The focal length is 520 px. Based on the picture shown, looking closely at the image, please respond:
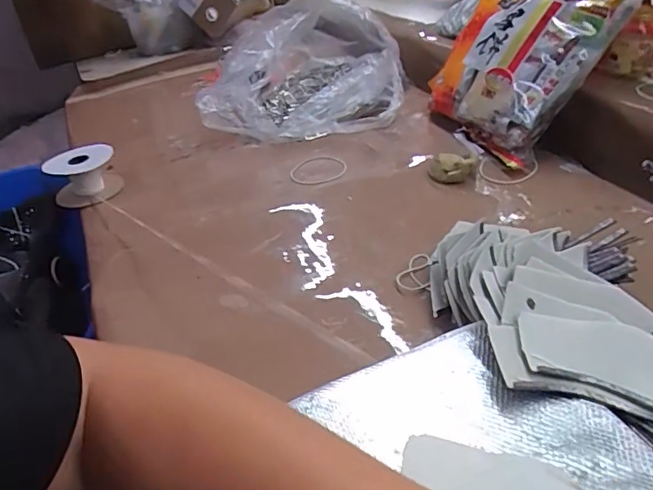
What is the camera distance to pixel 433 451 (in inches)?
12.94

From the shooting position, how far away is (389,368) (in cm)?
40.1

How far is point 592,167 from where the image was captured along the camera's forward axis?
0.651 meters

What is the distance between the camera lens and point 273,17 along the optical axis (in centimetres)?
85.5

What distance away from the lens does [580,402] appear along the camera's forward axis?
1.184ft

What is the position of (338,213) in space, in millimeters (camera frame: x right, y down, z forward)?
(14, -38, 621)

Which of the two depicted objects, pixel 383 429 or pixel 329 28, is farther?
pixel 329 28

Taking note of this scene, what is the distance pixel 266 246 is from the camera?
1.925 feet

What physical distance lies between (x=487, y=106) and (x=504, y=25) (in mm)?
104

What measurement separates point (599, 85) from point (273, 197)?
44.0 cm

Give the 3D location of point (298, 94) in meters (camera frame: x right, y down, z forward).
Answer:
(-0.052, -0.277, 0.951)

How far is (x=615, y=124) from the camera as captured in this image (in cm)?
63.7

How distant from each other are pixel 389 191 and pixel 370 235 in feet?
0.400

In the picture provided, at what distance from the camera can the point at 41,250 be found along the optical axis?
2.982 ft

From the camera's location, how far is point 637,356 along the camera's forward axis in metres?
0.372

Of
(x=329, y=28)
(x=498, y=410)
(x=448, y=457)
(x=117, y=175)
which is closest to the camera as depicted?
(x=448, y=457)

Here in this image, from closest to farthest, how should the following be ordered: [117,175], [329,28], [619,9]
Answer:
[619,9], [117,175], [329,28]

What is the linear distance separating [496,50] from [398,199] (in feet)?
0.801

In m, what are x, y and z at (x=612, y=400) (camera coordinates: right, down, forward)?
(0.193, 0.105, 0.358)

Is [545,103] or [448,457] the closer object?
[448,457]

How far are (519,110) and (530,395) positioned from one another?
0.406 meters

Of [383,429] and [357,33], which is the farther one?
[357,33]

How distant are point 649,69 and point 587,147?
0.465ft
